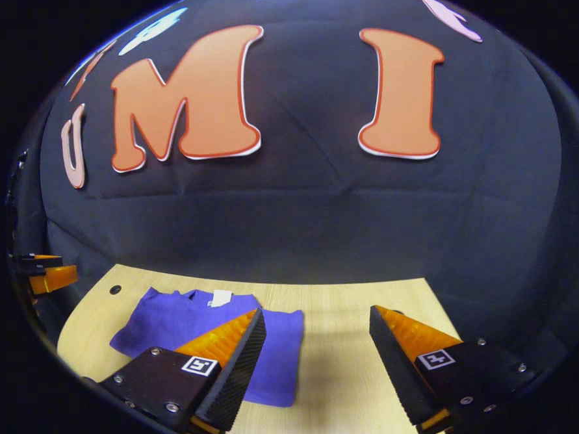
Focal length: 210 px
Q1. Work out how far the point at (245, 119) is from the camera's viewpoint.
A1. 30.8 centimeters.

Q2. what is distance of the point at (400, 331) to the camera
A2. 9.0 centimeters.

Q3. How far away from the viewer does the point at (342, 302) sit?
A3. 46.4 centimeters.

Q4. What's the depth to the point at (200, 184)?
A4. 38.1 centimeters.

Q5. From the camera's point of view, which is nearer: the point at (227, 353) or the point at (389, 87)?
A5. The point at (227, 353).

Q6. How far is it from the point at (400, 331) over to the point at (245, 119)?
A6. 36.3 centimeters.

